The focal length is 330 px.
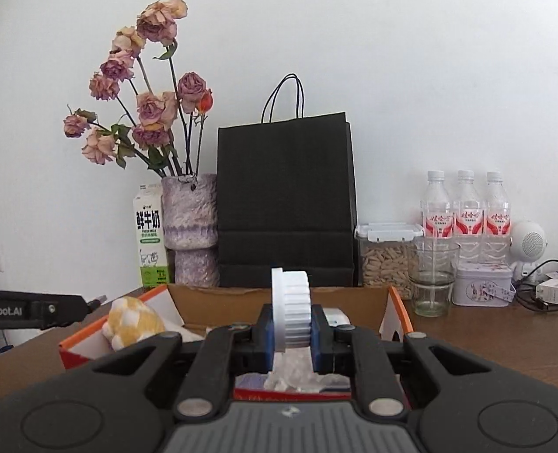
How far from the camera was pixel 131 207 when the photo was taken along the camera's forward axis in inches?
31.72

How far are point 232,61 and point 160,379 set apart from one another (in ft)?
2.408

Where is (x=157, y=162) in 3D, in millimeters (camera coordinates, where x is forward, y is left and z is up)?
(626, 250, 131)

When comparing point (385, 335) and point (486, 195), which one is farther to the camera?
point (486, 195)

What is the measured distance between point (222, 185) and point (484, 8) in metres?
0.693

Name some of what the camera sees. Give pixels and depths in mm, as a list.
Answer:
- white ribbed cap (291, 313): 113 mm

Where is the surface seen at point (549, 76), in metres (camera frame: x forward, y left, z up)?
(0.461, -0.577, 0.332)

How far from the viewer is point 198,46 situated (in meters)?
0.690

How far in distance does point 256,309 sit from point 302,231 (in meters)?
0.176

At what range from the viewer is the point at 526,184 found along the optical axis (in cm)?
51.6

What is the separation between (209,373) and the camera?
0.067m

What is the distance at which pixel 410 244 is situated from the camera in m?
0.505

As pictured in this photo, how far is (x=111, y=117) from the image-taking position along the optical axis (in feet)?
2.595

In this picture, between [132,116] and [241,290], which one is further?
[132,116]

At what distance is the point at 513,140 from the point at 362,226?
0.370 m

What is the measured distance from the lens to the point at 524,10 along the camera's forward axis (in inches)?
17.68

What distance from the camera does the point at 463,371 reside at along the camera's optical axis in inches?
2.64

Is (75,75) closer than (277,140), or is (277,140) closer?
(277,140)
